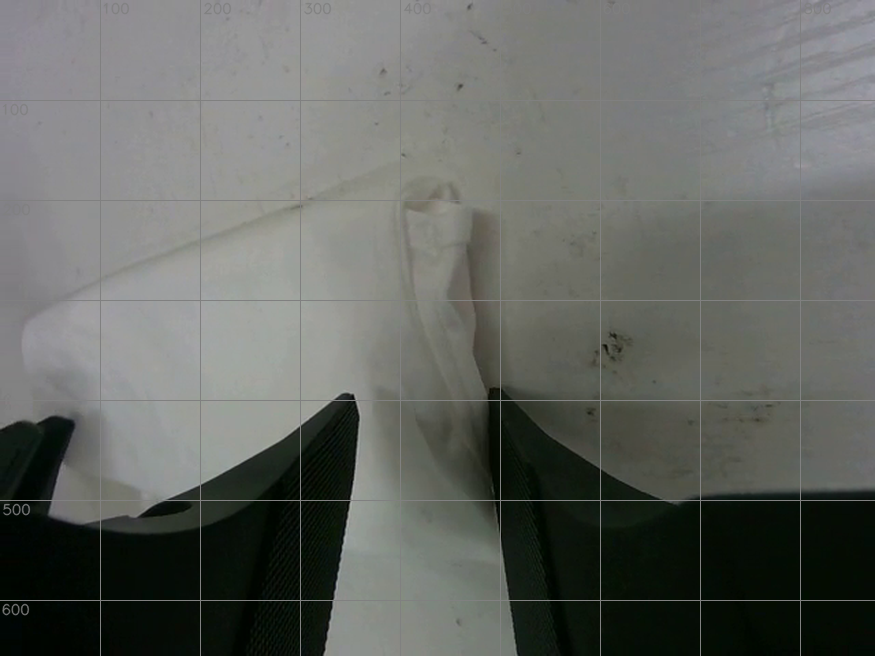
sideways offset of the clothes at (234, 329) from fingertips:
76 millimeters to the left
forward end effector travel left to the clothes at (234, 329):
57 millimeters
